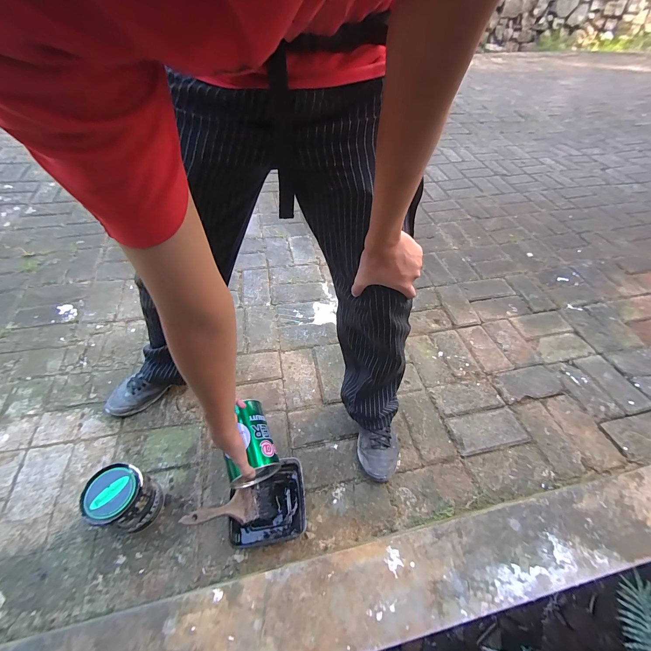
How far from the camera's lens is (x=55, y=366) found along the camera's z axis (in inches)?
36.38

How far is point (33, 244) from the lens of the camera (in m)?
1.300

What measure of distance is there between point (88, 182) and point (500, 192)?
213.3 centimetres

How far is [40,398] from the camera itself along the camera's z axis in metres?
0.855

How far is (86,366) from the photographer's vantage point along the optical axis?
937 mm

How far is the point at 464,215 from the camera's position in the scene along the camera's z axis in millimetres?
1623

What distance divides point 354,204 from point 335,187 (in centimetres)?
3.7

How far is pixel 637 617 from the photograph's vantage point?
679mm

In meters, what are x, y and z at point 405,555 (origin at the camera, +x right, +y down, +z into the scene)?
(0.137, 0.393, 0.530)

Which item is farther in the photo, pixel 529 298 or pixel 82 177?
pixel 529 298

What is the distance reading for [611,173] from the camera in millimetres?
2053

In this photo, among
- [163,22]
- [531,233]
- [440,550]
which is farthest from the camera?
[531,233]

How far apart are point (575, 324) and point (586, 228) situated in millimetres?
735

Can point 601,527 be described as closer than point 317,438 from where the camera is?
Yes

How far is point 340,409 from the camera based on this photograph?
88.6cm

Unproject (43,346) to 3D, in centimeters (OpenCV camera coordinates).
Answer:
(-87.9, 6.5, 97.0)

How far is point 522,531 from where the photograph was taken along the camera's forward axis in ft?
1.820

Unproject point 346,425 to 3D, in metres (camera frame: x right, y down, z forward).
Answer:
(0.058, 0.274, 0.853)

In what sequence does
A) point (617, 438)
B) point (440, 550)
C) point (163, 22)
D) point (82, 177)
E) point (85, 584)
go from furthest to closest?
point (617, 438) > point (85, 584) > point (440, 550) > point (82, 177) > point (163, 22)

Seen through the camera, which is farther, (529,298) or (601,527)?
(529,298)

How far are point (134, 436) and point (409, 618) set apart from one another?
71.9cm

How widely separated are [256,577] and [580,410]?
95.0cm
